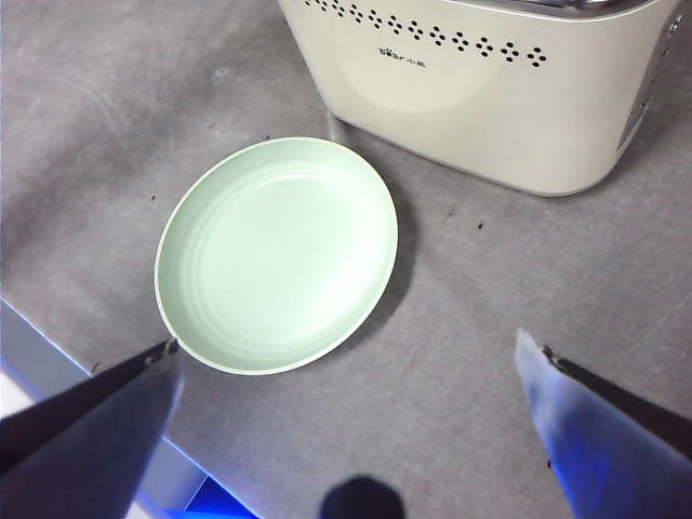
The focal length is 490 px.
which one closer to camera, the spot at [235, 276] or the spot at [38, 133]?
The spot at [235, 276].

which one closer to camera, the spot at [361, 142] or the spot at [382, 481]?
The spot at [382, 481].

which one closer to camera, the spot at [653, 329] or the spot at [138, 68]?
The spot at [653, 329].

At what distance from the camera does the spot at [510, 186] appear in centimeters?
That's 36.2 centimetres.

